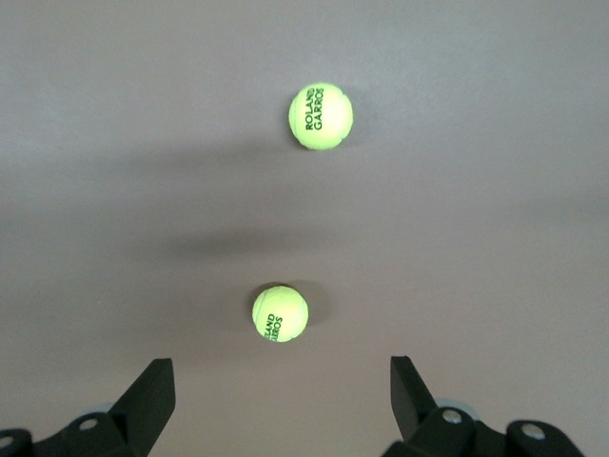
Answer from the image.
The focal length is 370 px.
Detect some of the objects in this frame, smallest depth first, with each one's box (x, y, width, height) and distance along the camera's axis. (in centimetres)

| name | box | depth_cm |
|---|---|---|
| yellow tennis ball | [288, 83, 65, 67] | 36.4 |
| yellow tennis ball | [252, 286, 56, 56] | 43.2 |

